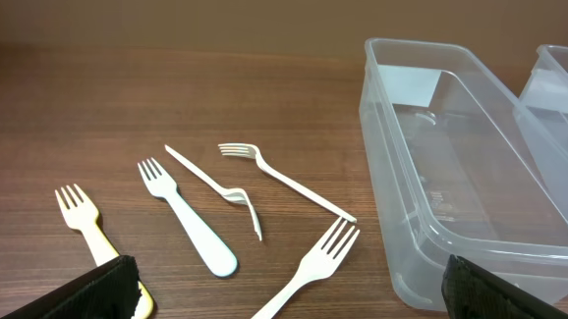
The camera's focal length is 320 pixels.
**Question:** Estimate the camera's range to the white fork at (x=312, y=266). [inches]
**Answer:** 10.3 inches.

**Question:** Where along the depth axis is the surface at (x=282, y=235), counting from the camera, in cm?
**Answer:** 29.0 centimetres.

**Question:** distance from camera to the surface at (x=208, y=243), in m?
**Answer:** 0.272 metres.

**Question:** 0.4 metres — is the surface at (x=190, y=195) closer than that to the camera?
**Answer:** Yes.

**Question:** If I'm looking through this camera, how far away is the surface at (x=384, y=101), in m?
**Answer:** 0.293 metres.

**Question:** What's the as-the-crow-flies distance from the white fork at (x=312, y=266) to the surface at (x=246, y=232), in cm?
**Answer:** 6.8 centimetres.

